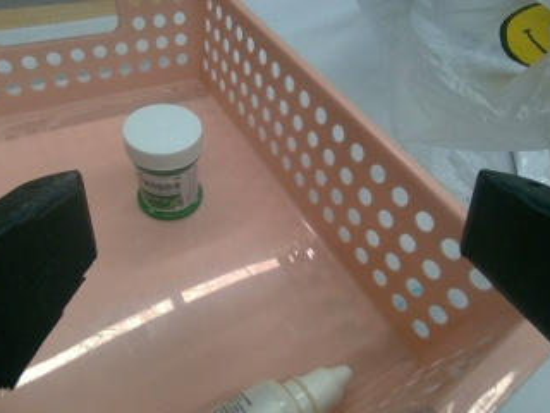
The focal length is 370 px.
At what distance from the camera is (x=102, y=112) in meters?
0.268

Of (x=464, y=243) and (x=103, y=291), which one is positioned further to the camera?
(x=103, y=291)

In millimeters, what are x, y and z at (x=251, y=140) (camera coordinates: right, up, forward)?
(-17, 47, 264)

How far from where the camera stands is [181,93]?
0.295 m

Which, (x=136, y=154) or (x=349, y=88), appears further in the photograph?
(x=349, y=88)

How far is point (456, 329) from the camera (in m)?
0.160

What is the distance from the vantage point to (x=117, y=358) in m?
0.168

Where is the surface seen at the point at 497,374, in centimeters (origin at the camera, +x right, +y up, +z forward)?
(6.4, -4.8, 10.9)

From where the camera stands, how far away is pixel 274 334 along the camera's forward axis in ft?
0.612

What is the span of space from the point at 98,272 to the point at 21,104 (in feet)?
0.473

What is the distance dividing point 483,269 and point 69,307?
0.179 m

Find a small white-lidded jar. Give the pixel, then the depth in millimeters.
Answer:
(162, 159), 181 millimeters

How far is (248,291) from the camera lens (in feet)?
0.653

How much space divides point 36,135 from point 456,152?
311mm

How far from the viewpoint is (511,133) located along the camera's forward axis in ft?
0.618

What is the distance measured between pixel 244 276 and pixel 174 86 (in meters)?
0.176

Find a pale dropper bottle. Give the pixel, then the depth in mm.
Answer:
(286, 396), 145 mm

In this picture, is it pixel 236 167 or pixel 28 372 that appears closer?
pixel 28 372

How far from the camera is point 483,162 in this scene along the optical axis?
29.9cm
